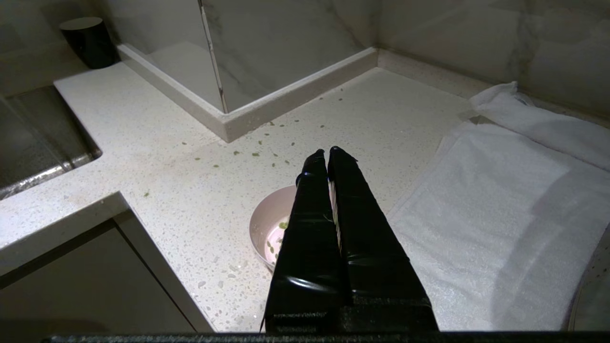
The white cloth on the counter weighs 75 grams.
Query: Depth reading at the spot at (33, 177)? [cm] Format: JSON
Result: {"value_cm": 77.3}
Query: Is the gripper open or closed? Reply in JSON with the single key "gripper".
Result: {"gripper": "closed"}
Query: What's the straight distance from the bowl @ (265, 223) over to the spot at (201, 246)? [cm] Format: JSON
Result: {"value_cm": 8.3}
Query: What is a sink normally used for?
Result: It is normally used for washing things and draining away water.
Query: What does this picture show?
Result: A black gripper is held over a speckled pale countertop with a small pink bowl, scattered green bits, a white cloth, a dark cup and part of a sink.
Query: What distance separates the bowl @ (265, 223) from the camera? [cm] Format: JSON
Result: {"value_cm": 37.0}
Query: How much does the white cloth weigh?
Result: The white cloth weighs 75 grams.
